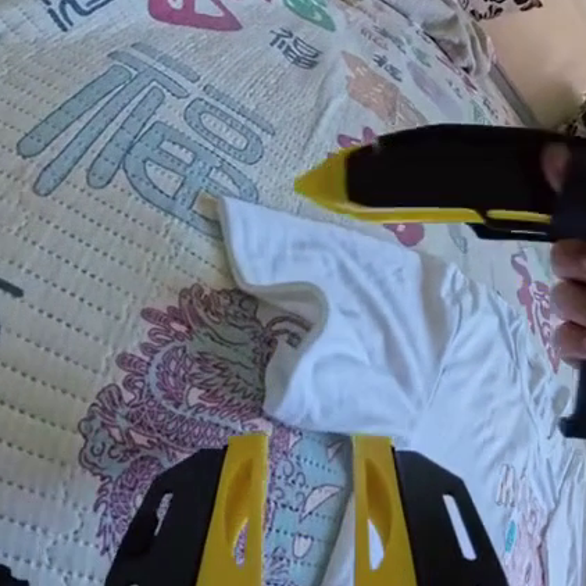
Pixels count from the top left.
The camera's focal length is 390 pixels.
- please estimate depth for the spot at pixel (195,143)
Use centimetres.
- 25.6 cm
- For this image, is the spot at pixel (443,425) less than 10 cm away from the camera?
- no
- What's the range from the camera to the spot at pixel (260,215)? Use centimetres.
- 26.1 cm
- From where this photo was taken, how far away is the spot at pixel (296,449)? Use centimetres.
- 20.2 cm
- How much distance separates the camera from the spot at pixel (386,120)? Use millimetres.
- 462 mm
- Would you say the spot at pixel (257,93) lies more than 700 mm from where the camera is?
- no
